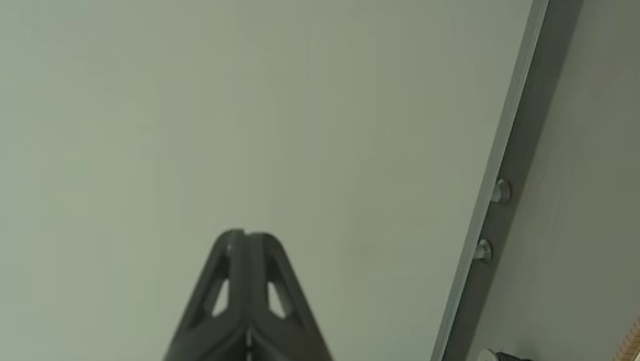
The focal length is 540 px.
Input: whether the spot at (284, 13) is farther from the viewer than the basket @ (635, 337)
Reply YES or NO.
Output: YES
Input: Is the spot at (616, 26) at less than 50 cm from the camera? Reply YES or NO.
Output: NO
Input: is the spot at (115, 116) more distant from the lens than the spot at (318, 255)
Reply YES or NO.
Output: NO
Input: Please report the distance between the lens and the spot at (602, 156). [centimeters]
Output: 67.2 cm
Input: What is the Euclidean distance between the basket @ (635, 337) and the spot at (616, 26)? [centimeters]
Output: 36.9 cm
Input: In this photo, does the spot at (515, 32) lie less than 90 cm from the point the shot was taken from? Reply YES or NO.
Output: YES
